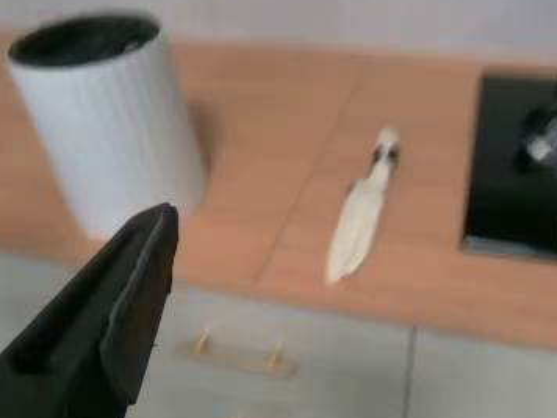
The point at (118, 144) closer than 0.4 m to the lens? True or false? False.
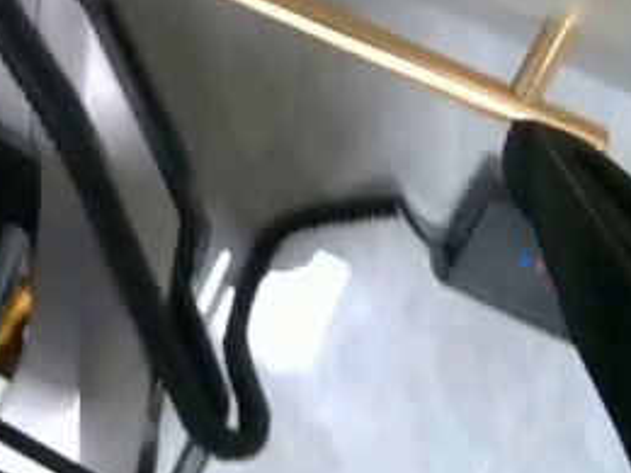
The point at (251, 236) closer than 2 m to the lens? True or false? True.
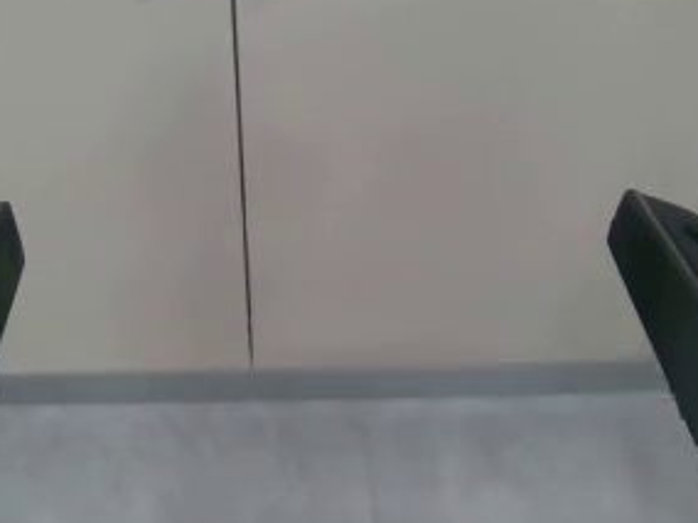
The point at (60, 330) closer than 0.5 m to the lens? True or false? False.
